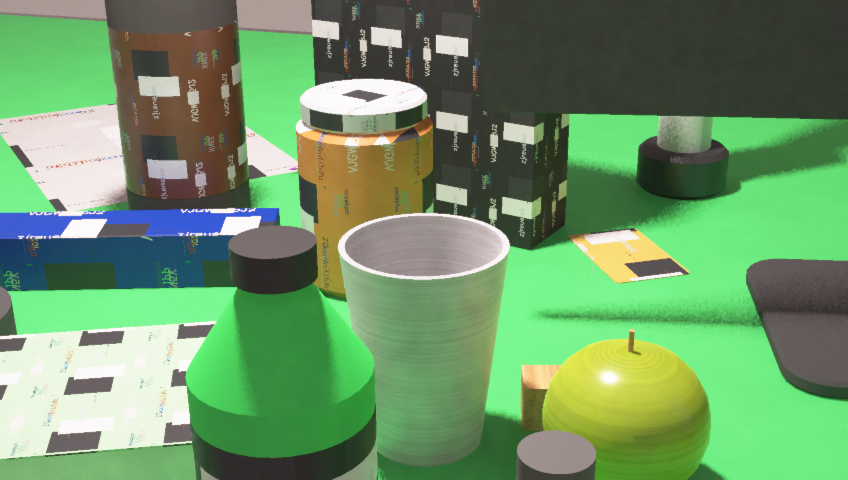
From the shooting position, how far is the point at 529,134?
0.753 m

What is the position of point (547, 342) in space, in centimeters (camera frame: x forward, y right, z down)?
(65.6, 7.3, 6.0)

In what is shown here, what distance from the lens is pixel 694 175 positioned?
2.835 feet

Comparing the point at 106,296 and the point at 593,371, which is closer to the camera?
the point at 593,371

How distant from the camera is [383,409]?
0.531 m

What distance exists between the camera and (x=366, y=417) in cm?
39.4

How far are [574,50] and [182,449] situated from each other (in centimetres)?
29.9

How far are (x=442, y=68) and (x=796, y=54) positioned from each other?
0.832 feet

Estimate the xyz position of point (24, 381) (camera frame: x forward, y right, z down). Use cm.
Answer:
(55.8, -20.0, 7.1)

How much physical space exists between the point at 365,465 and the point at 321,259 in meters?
0.318

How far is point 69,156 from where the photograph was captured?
991 millimetres

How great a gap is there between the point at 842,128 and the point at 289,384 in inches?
32.43

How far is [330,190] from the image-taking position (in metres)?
0.683

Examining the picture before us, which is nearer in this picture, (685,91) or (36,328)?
(685,91)

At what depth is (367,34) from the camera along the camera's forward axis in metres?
0.798

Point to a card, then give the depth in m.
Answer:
(627, 255), 0.773 m

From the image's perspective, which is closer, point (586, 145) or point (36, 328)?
point (36, 328)

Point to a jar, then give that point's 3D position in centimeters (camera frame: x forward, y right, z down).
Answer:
(360, 162), at (67.1, -3.8, -4.7)

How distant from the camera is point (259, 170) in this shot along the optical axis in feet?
3.119
